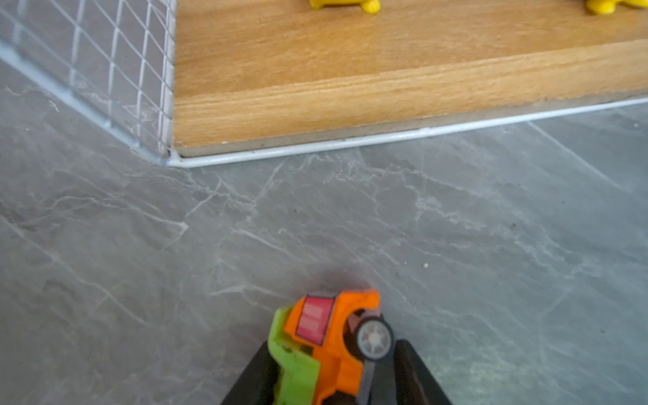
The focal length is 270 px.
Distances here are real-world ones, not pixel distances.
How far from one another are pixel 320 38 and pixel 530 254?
122 millimetres

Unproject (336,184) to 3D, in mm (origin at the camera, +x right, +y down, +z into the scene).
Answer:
(6, -7, 115)

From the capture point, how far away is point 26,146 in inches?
5.01

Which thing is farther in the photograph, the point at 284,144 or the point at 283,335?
the point at 284,144

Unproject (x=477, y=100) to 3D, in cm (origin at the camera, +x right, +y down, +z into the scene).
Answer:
(6.3, -3.9, 10.7)

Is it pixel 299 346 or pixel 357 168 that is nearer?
pixel 299 346

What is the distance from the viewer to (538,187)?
0.362ft

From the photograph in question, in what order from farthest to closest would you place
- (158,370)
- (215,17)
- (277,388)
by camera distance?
(215,17), (158,370), (277,388)

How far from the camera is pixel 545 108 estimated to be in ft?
0.365

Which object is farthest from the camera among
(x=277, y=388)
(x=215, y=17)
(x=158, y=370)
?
(x=215, y=17)

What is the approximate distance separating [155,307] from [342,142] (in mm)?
97

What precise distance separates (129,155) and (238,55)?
6.4 cm

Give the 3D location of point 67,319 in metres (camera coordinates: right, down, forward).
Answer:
(-0.099, 0.042, 0.108)

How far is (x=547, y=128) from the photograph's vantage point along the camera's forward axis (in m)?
0.116

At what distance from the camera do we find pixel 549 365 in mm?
95

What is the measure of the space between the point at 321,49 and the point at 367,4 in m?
0.028

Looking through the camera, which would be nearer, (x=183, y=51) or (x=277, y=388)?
(x=277, y=388)

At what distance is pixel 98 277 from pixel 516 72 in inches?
7.42

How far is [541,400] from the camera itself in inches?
3.65

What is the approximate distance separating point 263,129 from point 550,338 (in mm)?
133

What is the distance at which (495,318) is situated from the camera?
100 millimetres

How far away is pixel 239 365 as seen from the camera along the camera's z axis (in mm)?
101

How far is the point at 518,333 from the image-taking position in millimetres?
98
